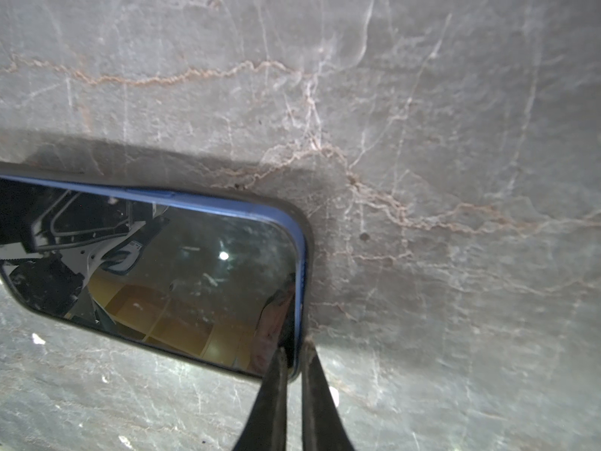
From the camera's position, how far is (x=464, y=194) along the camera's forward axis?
0.073m

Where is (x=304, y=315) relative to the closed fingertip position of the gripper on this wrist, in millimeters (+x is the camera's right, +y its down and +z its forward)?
(5, -15, 1)

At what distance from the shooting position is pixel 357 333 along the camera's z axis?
9.9 cm

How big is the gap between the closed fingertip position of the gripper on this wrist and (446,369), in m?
0.056

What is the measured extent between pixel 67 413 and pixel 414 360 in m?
0.241

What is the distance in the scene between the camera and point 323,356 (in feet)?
0.352

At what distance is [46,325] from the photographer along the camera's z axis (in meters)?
0.149

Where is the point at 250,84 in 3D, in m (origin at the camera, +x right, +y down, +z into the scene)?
(-0.015, -0.040, 0.075)

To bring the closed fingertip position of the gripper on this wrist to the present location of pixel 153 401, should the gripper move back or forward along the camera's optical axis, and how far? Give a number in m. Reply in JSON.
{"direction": "forward", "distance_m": 0.054}

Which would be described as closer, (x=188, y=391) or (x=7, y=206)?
(x=7, y=206)

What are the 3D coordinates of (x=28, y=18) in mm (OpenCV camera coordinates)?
(-93, -66, 82)

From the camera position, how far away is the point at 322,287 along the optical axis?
95 mm

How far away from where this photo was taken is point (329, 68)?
0.069 m

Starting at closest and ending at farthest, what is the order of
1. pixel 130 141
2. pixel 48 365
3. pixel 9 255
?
pixel 130 141 < pixel 9 255 < pixel 48 365

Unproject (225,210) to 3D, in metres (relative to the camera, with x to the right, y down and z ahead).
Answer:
(-0.024, -0.005, 0.082)

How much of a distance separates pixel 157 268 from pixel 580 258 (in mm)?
140

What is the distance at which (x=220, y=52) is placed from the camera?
73 mm

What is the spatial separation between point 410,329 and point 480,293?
2.5cm

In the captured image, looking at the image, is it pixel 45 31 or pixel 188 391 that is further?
pixel 188 391

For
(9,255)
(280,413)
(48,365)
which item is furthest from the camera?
(48,365)

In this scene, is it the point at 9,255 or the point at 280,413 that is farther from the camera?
the point at 9,255

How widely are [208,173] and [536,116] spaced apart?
0.094m

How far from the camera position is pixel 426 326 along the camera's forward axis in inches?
3.60

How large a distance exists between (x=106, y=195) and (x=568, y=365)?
0.532 ft

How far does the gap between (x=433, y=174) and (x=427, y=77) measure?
2.4cm

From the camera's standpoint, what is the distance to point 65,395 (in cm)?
17.4

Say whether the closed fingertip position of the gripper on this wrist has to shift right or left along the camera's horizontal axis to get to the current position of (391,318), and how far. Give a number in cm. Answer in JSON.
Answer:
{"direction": "right", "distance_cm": 3.6}
